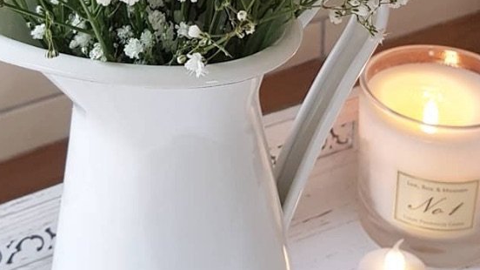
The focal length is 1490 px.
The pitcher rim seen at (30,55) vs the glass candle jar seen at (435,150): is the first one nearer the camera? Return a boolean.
true
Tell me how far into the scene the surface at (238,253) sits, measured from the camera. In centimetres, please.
63.9 cm
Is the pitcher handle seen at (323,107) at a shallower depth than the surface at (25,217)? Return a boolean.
true
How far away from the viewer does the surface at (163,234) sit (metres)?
0.628 m
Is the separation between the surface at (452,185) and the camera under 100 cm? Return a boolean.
true
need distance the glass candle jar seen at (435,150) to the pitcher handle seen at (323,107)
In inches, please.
4.5 in
